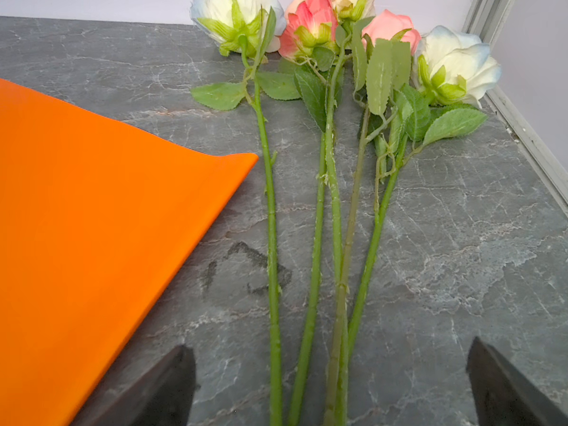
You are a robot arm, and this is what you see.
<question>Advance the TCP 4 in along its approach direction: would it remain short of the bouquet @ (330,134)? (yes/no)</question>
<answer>Yes</answer>
